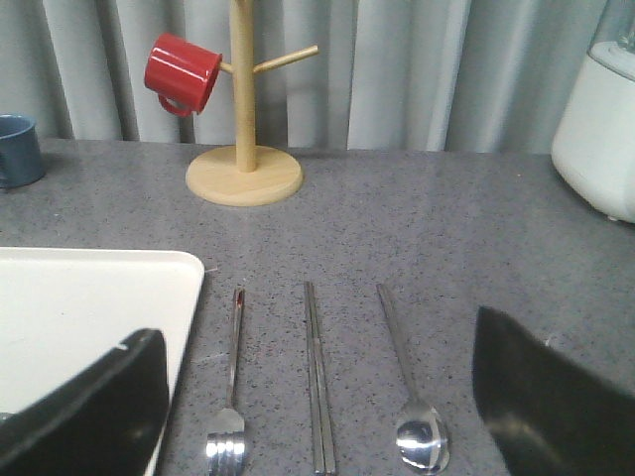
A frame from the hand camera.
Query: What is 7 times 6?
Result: Seven times six is 42.
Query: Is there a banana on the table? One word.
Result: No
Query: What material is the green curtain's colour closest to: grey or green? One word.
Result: Grey
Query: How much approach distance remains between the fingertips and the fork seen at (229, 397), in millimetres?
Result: 193 mm.
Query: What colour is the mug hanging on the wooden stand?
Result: The hanging mug is red.
